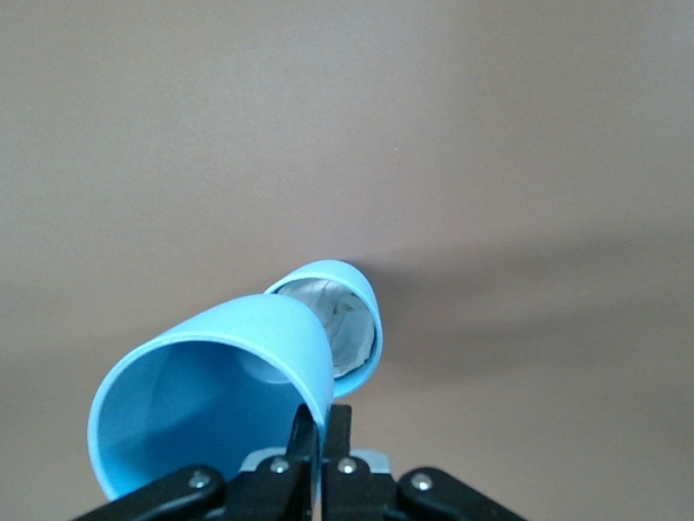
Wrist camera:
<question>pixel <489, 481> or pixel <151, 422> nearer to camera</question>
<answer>pixel <151, 422></answer>
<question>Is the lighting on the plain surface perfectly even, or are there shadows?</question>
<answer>There are soft shadows</answer>
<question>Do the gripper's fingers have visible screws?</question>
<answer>Yes, several</answer>
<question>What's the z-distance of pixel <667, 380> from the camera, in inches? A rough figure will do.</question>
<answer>14in</answer>
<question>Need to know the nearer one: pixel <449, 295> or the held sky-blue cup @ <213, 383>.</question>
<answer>the held sky-blue cup @ <213, 383></answer>
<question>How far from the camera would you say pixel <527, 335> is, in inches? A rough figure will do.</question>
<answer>14in</answer>
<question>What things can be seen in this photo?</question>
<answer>Two light blue cups, one with something whitish inside, and a black gripper over a plain greyish-brown surface.</answer>
